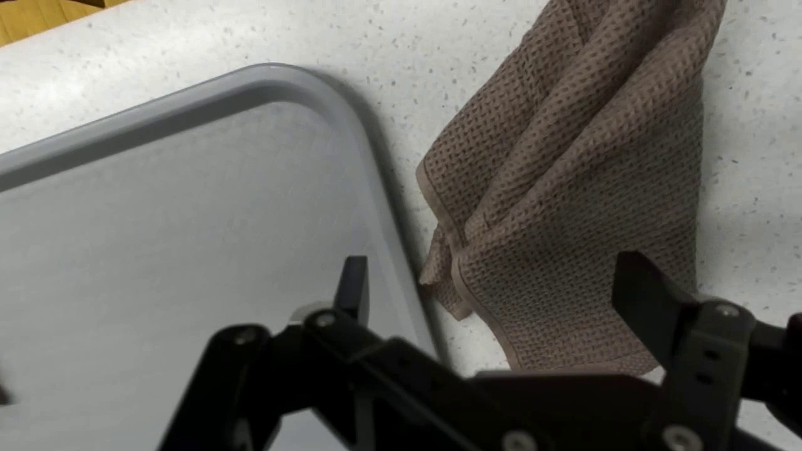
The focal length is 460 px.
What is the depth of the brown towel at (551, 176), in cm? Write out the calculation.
Actual size ≈ 14.3 cm
Opposite edges: (421, 163), (697, 192)
Size in the image = sqrt((697 - 421)^2 + (192 - 163)^2) = 278 px
Distance from the camera = focal length * actual size / size in the image = 460 * 14.3 / 278 = 23.7 cm
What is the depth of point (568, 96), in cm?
21.2
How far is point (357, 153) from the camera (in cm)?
25.5
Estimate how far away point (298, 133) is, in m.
0.274
